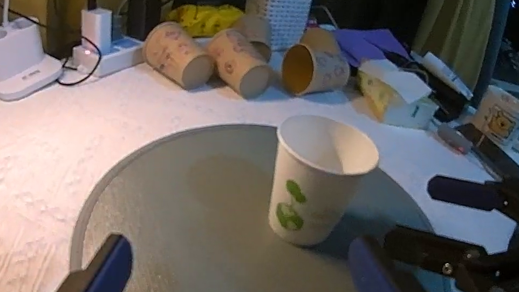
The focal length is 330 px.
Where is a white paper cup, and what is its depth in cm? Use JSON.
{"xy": [319, 180], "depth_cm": 19.6}
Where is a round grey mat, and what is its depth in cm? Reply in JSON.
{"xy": [208, 291], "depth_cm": 20.2}
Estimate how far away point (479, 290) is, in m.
0.096
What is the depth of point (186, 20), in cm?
51.4
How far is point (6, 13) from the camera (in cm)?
33.0
